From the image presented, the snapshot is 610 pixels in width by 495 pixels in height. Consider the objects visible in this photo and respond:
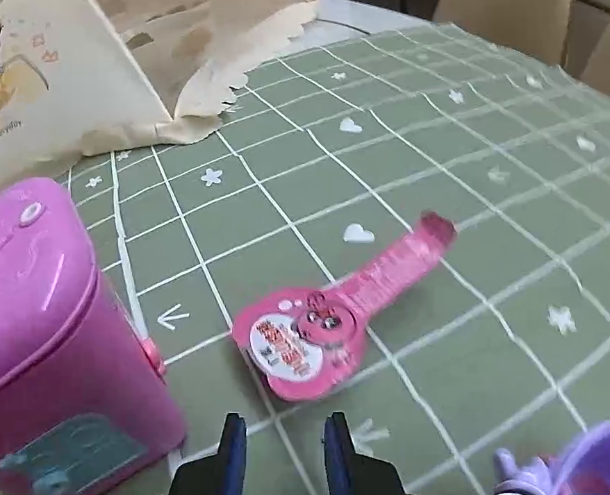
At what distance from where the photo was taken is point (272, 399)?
0.507 feet

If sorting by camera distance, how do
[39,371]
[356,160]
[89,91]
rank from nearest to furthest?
1. [39,371]
2. [356,160]
3. [89,91]

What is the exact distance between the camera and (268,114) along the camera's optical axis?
12.82 inches

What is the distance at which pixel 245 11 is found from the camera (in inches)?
19.24

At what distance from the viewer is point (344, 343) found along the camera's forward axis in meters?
0.148

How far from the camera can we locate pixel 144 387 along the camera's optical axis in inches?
4.66

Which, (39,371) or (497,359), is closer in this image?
(39,371)

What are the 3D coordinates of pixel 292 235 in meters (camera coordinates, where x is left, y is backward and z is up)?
(0.006, -0.219, 0.006)

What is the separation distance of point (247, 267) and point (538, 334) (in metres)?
0.137

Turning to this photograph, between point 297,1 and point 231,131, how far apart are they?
336 millimetres

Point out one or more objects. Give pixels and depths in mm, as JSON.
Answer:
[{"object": "pink guitar-shaped wrapper", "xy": [324, 327], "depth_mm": 154}, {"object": "cream fabric food cover", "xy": [19, 70], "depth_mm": 291}]

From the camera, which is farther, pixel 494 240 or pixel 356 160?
pixel 356 160

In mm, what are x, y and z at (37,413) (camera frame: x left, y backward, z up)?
(69, -88, -40)

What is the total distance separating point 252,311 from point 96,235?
139 millimetres

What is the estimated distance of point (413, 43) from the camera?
42.4 centimetres

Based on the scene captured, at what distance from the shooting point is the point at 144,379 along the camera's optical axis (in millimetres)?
119

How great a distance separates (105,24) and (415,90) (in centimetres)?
25.8

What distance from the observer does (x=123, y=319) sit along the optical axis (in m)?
0.114
